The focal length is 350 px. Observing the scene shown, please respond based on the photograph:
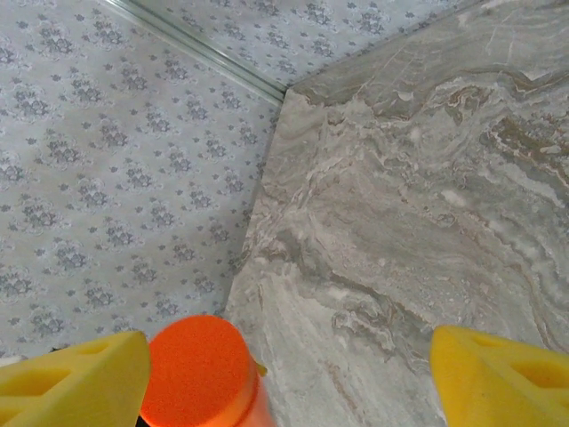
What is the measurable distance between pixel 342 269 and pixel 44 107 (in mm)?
558

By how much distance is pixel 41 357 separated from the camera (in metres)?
0.075

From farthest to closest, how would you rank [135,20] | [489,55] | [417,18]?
[135,20] > [417,18] > [489,55]

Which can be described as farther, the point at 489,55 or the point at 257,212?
the point at 257,212

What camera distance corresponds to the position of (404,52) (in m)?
0.516

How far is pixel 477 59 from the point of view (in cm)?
41.2

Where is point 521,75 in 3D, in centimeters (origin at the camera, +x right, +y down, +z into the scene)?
(25.0, -14.7, 36.5)

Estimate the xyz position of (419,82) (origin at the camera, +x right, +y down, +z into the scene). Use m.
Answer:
(0.184, -0.181, 0.475)

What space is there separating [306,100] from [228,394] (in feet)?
2.096

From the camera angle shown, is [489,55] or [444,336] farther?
[489,55]

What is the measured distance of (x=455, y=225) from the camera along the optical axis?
1.229ft

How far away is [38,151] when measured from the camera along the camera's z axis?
57.6 cm

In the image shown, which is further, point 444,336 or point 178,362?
point 178,362

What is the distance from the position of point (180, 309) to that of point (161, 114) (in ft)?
1.311

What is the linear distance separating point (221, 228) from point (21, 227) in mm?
358

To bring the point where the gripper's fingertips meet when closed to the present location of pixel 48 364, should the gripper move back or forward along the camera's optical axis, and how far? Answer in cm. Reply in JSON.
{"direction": "back", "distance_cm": 2.1}

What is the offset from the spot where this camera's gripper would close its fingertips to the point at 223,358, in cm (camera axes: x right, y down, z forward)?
(-2.8, 2.8, 5.7)

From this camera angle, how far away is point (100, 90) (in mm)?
625

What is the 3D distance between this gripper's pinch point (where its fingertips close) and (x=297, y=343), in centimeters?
44.9

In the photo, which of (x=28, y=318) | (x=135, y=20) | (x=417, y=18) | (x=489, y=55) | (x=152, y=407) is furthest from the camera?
(x=135, y=20)

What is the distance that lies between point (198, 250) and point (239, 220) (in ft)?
0.380

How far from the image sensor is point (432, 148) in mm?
427

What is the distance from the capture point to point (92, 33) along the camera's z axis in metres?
0.615

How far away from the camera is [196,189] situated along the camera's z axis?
73.4 centimetres

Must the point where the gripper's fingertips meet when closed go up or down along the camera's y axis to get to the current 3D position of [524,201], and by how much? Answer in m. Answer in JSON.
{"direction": "up", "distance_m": 0.047}

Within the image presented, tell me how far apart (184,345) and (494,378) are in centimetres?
12.7

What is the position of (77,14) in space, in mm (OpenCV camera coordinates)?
(-363, -348, 600)
